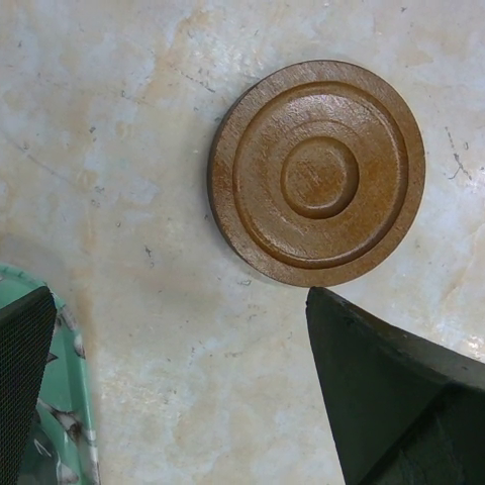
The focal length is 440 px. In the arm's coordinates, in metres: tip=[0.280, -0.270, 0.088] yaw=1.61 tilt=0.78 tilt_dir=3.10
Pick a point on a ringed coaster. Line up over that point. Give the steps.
Ringed coaster: at (316, 161)
Spot straight below the gripper: (168, 267)
Error right in the picture ~ 0.072 m
Error up in the picture ~ 0.053 m
Picture right, in the arm's axes = (cos(yaw), sin(yaw)) = (cos(1.61), sin(1.61)) = (-0.039, 0.999)
Picture up, in the arm's axes = (-sin(yaw), cos(yaw)) = (-0.999, -0.039)
Move = error right * picture right + error up * picture up = 0.072 * (-0.039, 0.999) + 0.053 * (-0.999, -0.039) = (-0.056, 0.070) m
Target = tip + move = (0.280, -0.270) + (-0.056, 0.070) = (0.224, -0.200) m
Length of the move = sqrt((-0.056)**2 + 0.070**2) = 0.090 m
Lined up before moving (within 0.02 m)? 0.090 >= 0.02, so no
